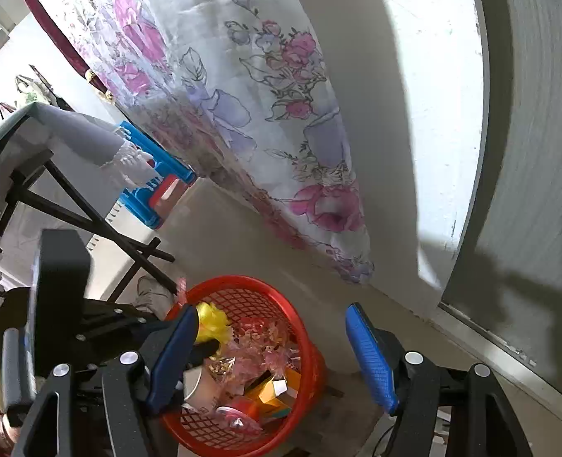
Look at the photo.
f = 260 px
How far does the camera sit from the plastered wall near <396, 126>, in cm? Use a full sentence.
The distance between the lens and the plastered wall near <396, 126> is 18.1cm.

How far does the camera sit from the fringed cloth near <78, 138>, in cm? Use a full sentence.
The distance between the lens and the fringed cloth near <78, 138> is 19.5cm.

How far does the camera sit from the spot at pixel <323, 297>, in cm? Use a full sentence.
The distance between the lens and the spot at pixel <323, 297> is 68.0cm.

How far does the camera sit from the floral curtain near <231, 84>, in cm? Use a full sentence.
The distance between the lens and the floral curtain near <231, 84> is 12.9cm.

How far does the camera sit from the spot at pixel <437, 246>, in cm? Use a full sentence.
The distance between the lens and the spot at pixel <437, 246> is 27.1cm.

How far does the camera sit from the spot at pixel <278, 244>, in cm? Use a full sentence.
The distance between the lens and the spot at pixel <278, 244> is 86.0cm.

